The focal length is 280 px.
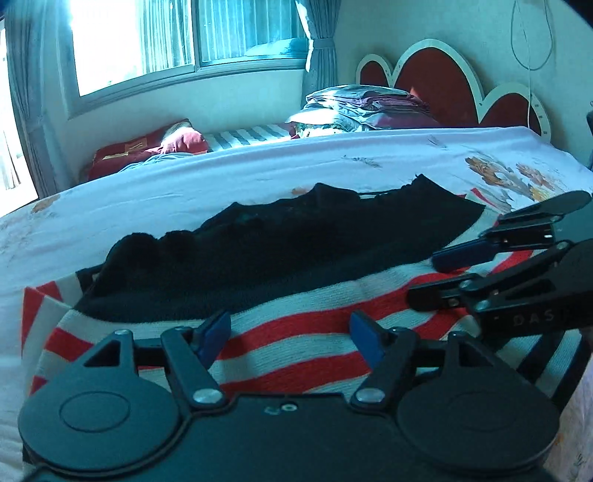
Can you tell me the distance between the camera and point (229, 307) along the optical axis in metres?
0.175

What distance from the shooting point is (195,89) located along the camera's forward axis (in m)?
1.440

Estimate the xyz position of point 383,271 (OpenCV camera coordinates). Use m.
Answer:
(0.069, 0.015, 0.197)

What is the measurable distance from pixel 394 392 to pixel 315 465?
30 millimetres

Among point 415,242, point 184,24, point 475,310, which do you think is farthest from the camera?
point 184,24

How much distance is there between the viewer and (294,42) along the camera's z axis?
1.582 metres

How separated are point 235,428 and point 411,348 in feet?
0.203

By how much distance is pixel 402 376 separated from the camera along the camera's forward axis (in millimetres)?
68

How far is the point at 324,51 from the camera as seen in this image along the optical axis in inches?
59.55

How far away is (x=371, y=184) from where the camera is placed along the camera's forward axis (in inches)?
13.09

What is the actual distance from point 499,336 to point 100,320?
0.751ft

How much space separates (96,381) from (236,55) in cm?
205.0

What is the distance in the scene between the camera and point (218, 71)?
1450 mm

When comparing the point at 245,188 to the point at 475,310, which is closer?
the point at 475,310

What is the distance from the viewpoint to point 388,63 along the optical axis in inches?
55.84

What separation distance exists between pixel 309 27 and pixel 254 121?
0.779m

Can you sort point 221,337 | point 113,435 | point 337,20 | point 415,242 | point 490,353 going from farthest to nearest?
point 337,20, point 415,242, point 221,337, point 490,353, point 113,435

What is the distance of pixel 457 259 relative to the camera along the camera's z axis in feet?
0.597

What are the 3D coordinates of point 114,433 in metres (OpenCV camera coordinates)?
(-0.038, 0.039, 0.040)

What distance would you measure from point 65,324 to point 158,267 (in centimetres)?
8.9

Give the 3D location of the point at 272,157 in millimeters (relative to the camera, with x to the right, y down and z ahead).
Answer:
(-27, -142, 399)

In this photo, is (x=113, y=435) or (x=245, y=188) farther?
(x=245, y=188)

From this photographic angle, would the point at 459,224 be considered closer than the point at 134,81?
Yes
